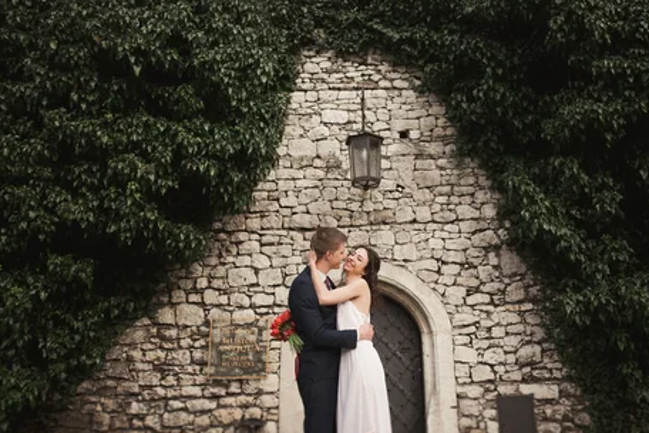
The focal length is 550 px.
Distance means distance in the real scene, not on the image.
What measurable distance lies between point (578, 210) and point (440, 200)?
160cm

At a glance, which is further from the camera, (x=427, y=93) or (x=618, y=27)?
(x=427, y=93)

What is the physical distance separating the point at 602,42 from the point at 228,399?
5.89 m

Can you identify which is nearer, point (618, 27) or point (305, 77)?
point (618, 27)

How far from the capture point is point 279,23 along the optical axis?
7297 millimetres

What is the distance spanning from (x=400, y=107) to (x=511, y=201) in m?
1.87

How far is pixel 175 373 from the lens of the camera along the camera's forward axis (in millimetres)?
6500

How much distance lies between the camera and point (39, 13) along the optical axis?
663 cm

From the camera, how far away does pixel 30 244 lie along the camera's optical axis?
624 centimetres

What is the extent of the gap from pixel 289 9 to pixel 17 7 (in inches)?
128

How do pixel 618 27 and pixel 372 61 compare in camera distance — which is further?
pixel 372 61

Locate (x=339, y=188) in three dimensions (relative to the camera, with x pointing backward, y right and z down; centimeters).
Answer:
(-693, 19, -35)

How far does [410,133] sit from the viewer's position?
706 centimetres

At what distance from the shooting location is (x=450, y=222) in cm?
675

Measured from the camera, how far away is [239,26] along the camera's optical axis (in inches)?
262

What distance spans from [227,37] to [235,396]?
417 cm

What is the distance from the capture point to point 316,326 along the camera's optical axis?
3.66 m

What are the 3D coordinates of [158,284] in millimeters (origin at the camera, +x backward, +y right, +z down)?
(-6743, -1973, 802)

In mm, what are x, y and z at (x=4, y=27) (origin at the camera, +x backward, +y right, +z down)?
(-6603, -3752, -2223)

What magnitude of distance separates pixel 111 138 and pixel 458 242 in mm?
4191

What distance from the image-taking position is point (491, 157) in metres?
6.79
